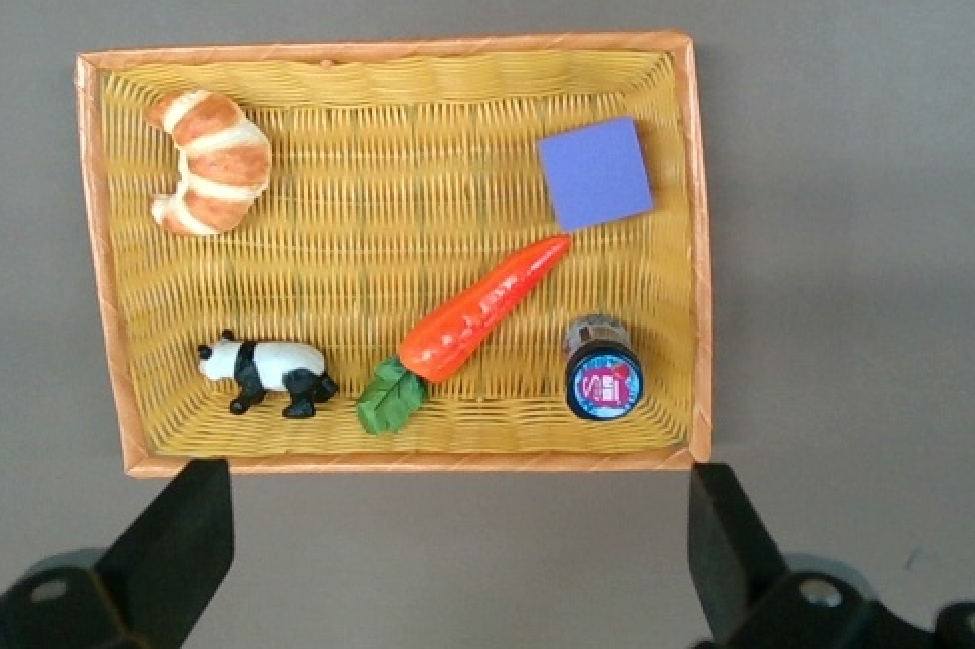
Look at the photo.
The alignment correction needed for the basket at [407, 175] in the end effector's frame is 63 millimeters to the left and 56 millimeters up.
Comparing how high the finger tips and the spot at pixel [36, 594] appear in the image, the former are higher.
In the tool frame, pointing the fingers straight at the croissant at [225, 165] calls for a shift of 176 millimeters to the left and 64 millimeters up.
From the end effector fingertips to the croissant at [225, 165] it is 398 millimeters.
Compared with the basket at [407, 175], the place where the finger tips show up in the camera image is lower.
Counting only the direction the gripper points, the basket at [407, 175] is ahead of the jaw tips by 397 millimeters.
